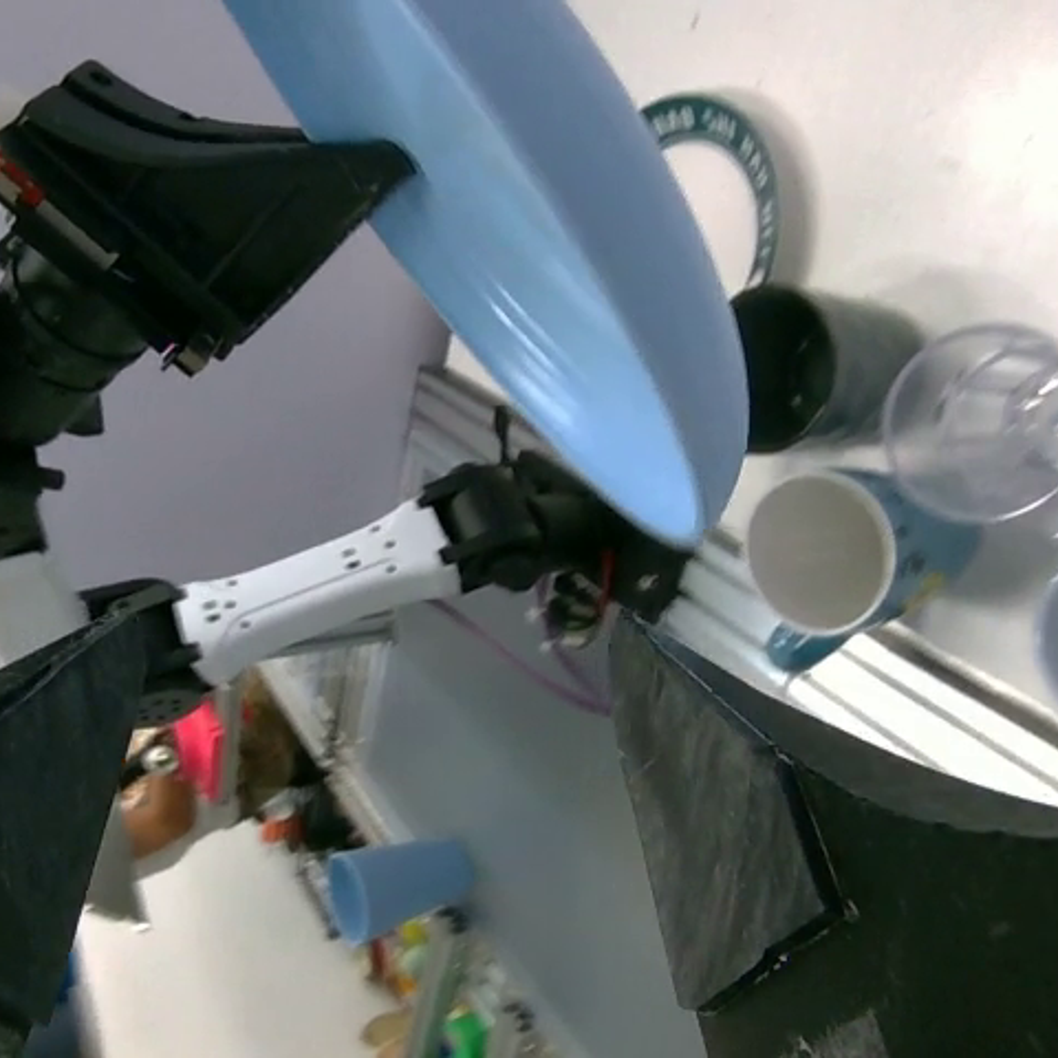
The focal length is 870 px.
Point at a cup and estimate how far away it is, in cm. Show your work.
Pixel: (849, 556)
Opposite edges: (808, 473), (888, 620)
Apparent size = √((888 − 808)² + (620 − 473)²) = 167 px
Real size ≈ 7.8 cm
Depth = focal length × real size / apparent size = 870 × 7.8 / 167 = 40.6 cm
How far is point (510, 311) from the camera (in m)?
0.29
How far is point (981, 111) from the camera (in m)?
0.44
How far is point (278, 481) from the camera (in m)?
0.89
